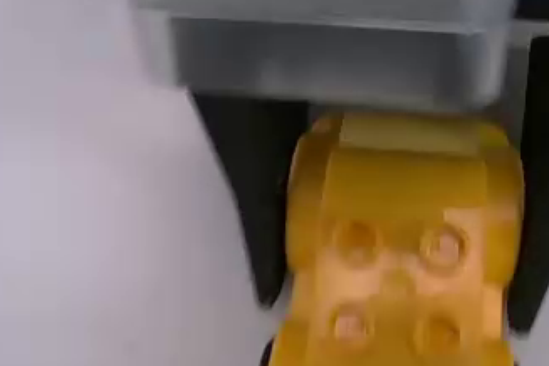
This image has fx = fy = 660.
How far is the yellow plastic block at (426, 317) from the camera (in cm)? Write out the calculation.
Physical size ~ 4.6 cm
Endpoints: (291, 310), (502, 322)
Size in pixels = sqrt((502 - 291)**2 + (322 - 310)**2) = 211 px
Distance from the camera = focal length * physical size / size in pixels = 660 * 4.6 / 211 = 14.4 cm
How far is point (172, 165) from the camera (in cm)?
19.3
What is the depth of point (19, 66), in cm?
20.5
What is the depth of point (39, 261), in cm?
18.9
